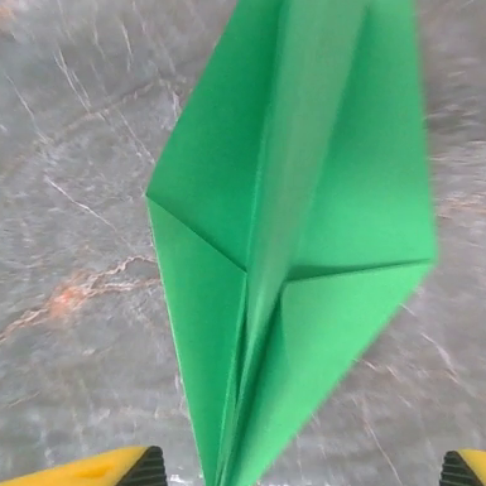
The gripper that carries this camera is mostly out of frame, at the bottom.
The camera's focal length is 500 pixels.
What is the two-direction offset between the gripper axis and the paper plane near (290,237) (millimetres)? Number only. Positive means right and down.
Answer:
[-4, -11]
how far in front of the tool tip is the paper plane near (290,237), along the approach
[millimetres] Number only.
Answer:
95
